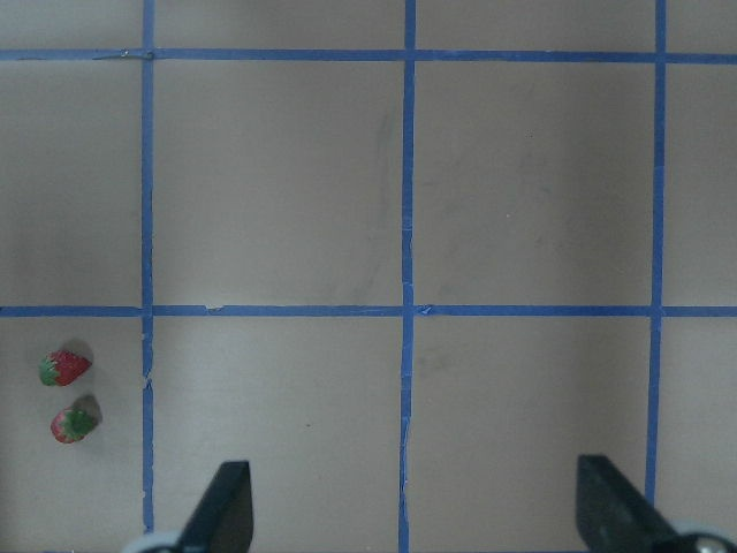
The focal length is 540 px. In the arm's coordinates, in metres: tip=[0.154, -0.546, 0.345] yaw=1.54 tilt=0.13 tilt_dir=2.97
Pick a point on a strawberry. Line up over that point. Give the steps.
Strawberry: at (60, 368)
Where the gripper would land: (380, 349)
Offset right in the image ~ -0.286 m
Offset up in the image ~ -0.009 m
Image right, in the arm's axes = (cos(yaw), sin(yaw)) = (cos(1.54), sin(1.54)) = (0.031, 1.000)
Image up, in the arm's axes = (-sin(yaw), cos(yaw)) = (-1.000, 0.031)
Move = offset right * image right + offset up * image up = -0.286 * (0.031, 1.000) + (-0.009) * (-1.000, 0.031) = (0.000, -0.286) m
Goal = tip + move = (0.154, -0.546) + (0.000, -0.286) = (0.154, -0.832) m
Length of the move = sqrt(0.000**2 + (-0.286)**2) = 0.286 m
Lined up already (within 0.02 m)? 0.286 >= 0.02, so no
